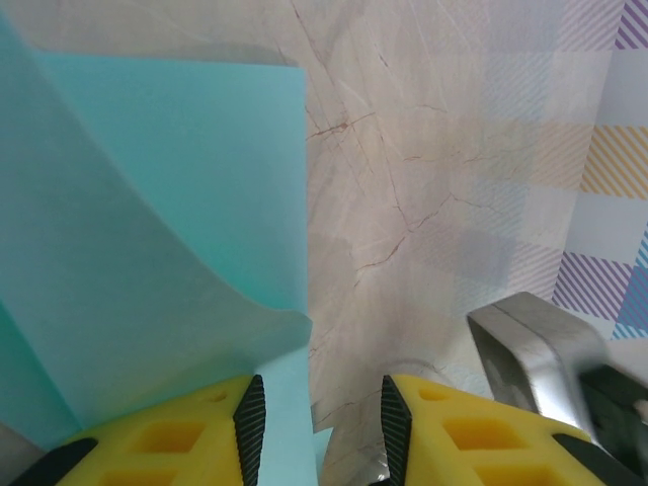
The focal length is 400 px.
### how far away is the spot at pixel <633, 133> from the camera in this shot
Options: 16.3 centimetres | 47.9 centimetres | 27.9 centimetres
47.9 centimetres

### How big is the depth gap between the spot at pixel <516, 309> and the spot at pixel <207, 76>?
Options: 17.3 centimetres | 10.1 centimetres | 6.0 centimetres | 29.4 centimetres
6.0 centimetres

### distance from camera to the spot at pixel <231, 254>?
Options: 8.3 centimetres | 4.0 centimetres | 17.3 centimetres | 1.9 centimetres
8.3 centimetres

### Which is the more faraway one, the spot at pixel <259, 265> or the spot at pixel <105, 437>?
Options: the spot at pixel <105, 437> | the spot at pixel <259, 265>
the spot at pixel <259, 265>

### Checking: how far is the spot at pixel <74, 388> from the spot at pixel <207, 76>?
Options: 1.7 centimetres | 5.6 centimetres | 10.3 centimetres | 3.1 centimetres
5.6 centimetres

